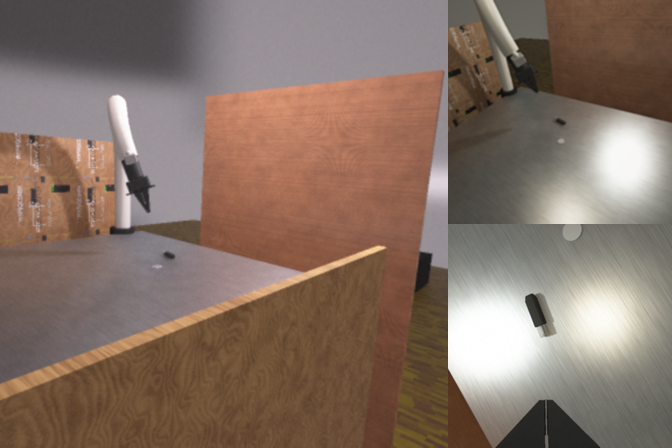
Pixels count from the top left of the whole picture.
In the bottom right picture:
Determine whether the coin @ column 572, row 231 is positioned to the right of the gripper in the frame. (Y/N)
Y
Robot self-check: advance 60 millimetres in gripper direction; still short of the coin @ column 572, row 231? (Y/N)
Y
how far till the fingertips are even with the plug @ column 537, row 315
Counting only the direction the gripper points, the plug @ column 537, row 315 is ahead of the jaw tips by 122 millimetres.
